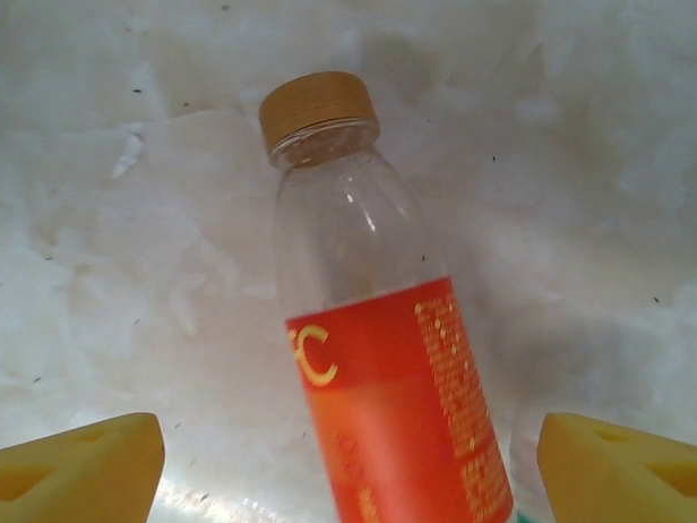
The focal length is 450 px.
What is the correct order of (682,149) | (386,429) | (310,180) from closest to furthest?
(386,429)
(310,180)
(682,149)

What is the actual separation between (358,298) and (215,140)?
0.331 feet

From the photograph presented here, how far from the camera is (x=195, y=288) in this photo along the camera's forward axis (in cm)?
18.6

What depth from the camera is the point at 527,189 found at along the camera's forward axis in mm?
181

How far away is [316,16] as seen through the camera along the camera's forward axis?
183 mm

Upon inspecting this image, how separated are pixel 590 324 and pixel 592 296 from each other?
12mm

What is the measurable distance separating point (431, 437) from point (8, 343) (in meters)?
0.18

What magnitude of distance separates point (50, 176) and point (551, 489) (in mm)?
212

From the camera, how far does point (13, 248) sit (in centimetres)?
18.9

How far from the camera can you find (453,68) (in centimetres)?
18.1

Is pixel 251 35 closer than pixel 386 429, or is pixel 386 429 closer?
pixel 386 429

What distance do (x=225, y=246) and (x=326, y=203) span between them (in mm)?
63

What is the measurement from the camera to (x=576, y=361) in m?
0.18

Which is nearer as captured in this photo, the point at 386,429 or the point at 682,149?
the point at 386,429

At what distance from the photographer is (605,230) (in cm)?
18.0

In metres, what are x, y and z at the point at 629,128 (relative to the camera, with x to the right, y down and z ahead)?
(0.114, -0.054, 0.179)

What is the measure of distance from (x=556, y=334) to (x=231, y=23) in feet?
0.61

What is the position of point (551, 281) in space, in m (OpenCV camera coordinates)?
(0.083, 0.008, 0.181)

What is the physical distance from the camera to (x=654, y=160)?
7.03 inches

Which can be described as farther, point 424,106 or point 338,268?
point 424,106

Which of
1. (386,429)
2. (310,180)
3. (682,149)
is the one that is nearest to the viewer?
(386,429)

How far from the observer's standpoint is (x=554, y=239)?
180mm

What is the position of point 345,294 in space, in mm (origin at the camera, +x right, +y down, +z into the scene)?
(-1, 10, 131)
